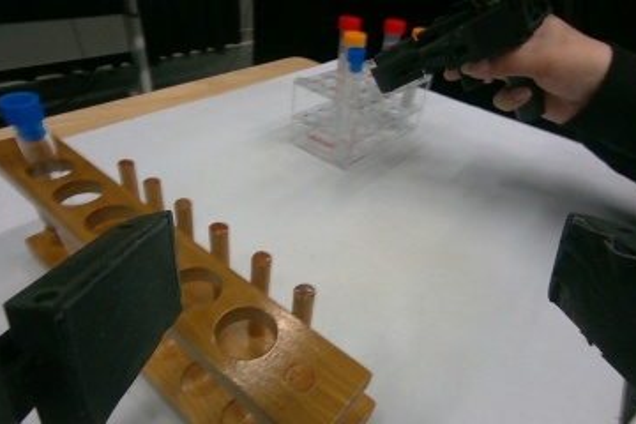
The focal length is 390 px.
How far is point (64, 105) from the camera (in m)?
1.69
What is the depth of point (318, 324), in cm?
24.9
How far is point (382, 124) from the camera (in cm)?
45.1
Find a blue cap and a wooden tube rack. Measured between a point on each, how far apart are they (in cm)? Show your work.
Blue cap: at (20, 105), depth ≈ 17.9 cm
Wooden tube rack: at (244, 366), depth ≈ 13.0 cm
Difference across the image ≈ 15.6 cm
Depth difference = 17.9 - 13.0 = 4.9 cm
Distance = sqrt(difference across the image^2 + depth difference^2) = sqrt(15.6^2 + 4.9^2) = 16.4 cm
